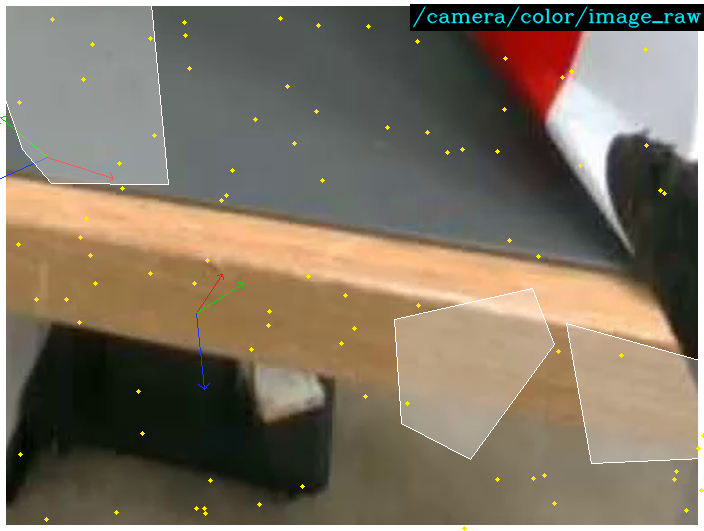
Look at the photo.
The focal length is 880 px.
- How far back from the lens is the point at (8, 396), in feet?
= 3.9
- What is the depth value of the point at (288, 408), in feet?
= 4.4
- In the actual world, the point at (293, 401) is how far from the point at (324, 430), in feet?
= 0.2
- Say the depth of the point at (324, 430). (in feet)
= 4.4
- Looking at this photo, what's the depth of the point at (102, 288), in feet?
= 0.7
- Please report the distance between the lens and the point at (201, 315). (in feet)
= 0.7
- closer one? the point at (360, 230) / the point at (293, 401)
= point at (360, 230)
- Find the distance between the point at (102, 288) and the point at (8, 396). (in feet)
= 3.6
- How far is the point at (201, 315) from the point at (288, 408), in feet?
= 3.7
